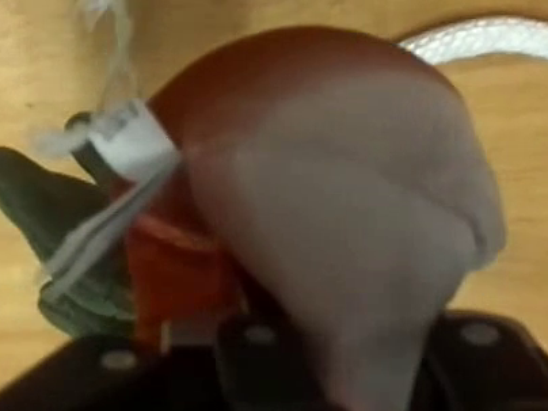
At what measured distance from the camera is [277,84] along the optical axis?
159 mm

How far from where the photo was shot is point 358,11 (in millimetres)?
394

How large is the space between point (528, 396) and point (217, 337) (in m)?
0.037

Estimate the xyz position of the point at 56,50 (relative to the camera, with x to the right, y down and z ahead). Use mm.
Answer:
(-86, -61, 384)

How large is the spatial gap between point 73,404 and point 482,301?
14.86 inches

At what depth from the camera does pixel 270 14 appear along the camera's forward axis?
1.276ft

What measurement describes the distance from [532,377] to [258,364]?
0.106 feet

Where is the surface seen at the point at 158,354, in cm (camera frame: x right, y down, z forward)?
(-1.5, 1.8, 12.3)

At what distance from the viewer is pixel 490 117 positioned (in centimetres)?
42.4

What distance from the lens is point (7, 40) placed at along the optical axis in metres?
0.378

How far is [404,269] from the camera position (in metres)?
0.149

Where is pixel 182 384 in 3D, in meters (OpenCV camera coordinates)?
(-0.012, 0.022, 0.125)

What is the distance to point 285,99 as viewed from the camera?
0.157m

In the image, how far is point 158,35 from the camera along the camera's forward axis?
387mm

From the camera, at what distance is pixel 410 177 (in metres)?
0.156

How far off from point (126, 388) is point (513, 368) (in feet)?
0.155
